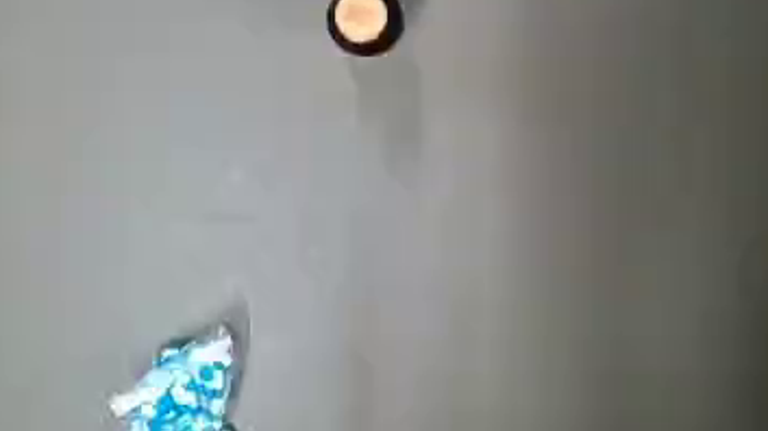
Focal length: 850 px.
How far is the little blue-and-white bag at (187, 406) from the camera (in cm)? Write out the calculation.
Actual span ≈ 8.3 cm
Edge pixels: (114, 413), (229, 403)
Span in pixels = √((229 − 114)² + (413 − 403)²) = 115 px
Depth = focal length × actual span / span in pixels = 850 × 8.3 / 115 = 61.3 cm
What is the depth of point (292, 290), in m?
0.605
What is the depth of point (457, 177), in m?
0.587
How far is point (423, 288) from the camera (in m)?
0.602
